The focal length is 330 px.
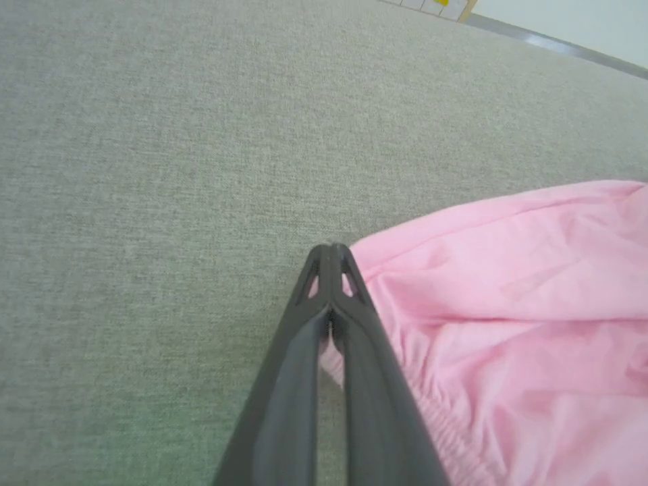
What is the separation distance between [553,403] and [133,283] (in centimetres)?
17.5

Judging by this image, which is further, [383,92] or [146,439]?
[383,92]

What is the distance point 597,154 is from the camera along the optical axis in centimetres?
23.1

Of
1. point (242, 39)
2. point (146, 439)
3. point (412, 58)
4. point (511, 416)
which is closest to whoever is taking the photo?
point (146, 439)

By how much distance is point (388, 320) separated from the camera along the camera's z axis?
0.134 m

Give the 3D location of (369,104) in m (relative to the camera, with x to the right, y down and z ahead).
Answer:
(0.026, -0.081, 0.188)

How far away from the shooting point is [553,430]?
13.1 cm

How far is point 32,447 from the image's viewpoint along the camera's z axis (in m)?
0.095

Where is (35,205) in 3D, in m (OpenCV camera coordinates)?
(-0.110, -0.014, 0.120)

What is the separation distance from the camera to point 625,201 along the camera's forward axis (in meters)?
0.201

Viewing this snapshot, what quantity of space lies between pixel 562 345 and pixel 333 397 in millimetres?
112

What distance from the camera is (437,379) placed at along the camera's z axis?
0.130 meters

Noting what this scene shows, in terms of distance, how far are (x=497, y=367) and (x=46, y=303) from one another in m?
0.172

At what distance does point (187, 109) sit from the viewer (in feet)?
0.506

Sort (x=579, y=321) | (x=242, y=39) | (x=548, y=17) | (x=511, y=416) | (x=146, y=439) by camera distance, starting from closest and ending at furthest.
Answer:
1. (x=146, y=439)
2. (x=511, y=416)
3. (x=579, y=321)
4. (x=242, y=39)
5. (x=548, y=17)

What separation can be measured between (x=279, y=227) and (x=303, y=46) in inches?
5.06

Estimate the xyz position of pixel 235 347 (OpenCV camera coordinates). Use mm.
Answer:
(-32, 37, 120)

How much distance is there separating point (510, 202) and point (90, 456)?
21.1cm

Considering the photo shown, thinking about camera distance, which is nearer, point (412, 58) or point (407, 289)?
point (407, 289)

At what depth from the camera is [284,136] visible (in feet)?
0.531

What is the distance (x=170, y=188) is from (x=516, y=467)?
0.172 metres

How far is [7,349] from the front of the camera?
0.102 m

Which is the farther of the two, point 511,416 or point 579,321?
point 579,321
